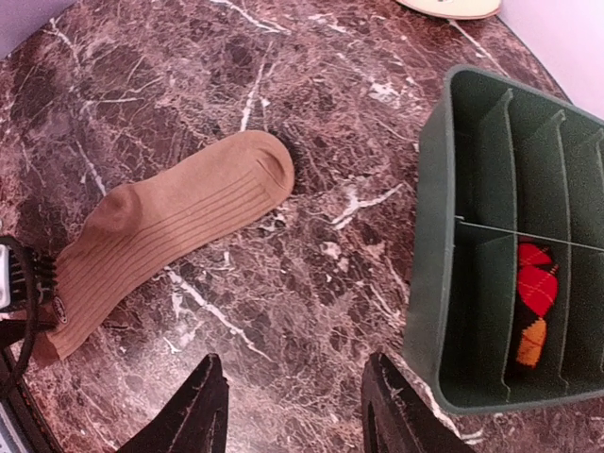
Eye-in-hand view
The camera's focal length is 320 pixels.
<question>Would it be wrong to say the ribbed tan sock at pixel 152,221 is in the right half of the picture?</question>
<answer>yes</answer>
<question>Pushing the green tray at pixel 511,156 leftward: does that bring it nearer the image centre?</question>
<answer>yes</answer>
